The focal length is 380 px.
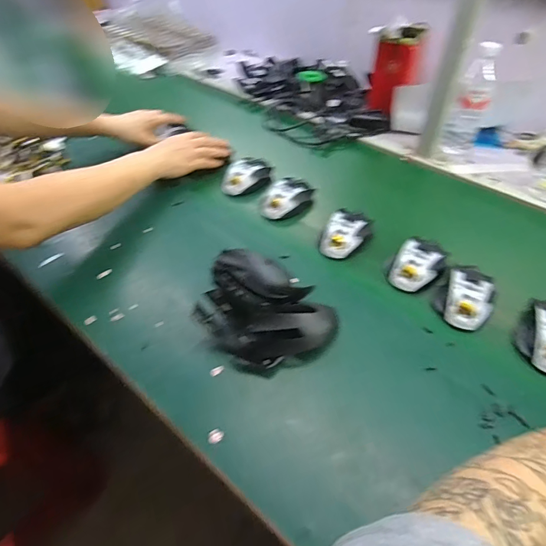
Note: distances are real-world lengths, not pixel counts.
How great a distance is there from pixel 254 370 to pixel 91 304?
0.249 metres

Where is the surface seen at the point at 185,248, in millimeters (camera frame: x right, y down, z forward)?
(-138, -42, 617)

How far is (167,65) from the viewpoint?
112.9cm

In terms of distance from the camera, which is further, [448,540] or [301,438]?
[301,438]

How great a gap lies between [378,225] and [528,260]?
31.1 centimetres

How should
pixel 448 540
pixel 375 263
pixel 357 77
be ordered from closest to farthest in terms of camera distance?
pixel 448 540
pixel 375 263
pixel 357 77

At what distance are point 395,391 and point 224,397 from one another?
20.2 cm

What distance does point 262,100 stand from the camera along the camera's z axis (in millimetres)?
994

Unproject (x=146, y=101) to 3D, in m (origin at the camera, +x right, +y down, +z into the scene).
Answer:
(-0.360, -0.493, 1.068)

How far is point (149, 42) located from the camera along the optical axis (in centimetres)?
117.1

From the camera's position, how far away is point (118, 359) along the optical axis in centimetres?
48.1

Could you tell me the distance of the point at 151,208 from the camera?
2.241 feet

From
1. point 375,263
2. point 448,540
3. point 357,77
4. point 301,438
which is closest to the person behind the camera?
point 448,540

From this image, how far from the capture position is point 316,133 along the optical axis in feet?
2.808

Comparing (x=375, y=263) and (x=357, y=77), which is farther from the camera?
(x=357, y=77)

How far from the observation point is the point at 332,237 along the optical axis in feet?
2.010

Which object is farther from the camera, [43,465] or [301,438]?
[43,465]

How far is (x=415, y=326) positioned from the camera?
1.699 feet

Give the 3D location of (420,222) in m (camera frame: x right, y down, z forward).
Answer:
(0.340, -0.118, 0.855)

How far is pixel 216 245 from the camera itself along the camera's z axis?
0.623m

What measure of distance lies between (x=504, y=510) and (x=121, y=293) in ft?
1.629

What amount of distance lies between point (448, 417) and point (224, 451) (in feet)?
0.827

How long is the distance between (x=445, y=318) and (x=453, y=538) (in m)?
0.402
